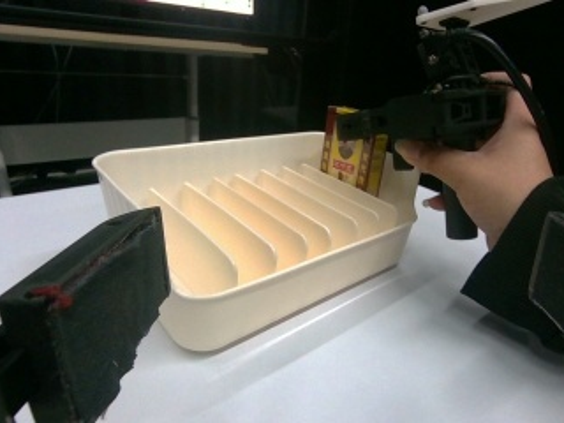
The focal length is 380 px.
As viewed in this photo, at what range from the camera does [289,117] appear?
185.3 centimetres

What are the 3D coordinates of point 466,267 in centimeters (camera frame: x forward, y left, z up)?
(35.3, -17.7, -5.3)

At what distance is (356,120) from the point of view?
0.312m

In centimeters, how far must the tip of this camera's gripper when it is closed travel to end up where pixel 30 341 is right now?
7.8

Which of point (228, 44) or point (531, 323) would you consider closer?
point (531, 323)

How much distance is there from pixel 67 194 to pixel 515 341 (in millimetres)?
450

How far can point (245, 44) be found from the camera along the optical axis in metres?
1.368

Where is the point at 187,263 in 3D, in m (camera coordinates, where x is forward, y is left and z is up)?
(0.265, 0.063, -0.035)

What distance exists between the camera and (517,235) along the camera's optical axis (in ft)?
0.753

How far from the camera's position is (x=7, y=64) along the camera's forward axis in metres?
1.605

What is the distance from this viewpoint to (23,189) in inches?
73.23

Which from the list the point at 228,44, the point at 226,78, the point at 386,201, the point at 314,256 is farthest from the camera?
the point at 226,78

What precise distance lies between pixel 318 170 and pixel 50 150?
158.4cm

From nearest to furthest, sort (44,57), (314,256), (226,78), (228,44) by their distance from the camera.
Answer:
(314,256)
(228,44)
(44,57)
(226,78)

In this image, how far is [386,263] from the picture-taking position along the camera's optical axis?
12.84 inches

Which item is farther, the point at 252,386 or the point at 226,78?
the point at 226,78

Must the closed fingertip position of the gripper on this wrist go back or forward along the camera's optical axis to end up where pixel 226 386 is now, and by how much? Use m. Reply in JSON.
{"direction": "forward", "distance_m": 0.107}

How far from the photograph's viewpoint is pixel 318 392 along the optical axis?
8.62 inches

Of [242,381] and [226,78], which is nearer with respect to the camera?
[242,381]

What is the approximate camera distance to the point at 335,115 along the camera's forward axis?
0.353 m

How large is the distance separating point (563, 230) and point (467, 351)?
21.1 cm

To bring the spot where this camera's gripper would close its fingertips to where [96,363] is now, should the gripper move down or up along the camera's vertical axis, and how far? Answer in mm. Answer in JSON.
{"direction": "down", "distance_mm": 18}

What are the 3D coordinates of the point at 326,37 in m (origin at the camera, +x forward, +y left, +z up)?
(1.467, -0.176, 0.671)

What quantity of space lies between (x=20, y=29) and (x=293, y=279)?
42.82 inches

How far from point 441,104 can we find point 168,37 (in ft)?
3.720

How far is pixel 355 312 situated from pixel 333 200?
0.318ft

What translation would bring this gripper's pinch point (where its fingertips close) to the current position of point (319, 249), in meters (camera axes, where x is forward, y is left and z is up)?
(0.157, -0.008, -0.019)
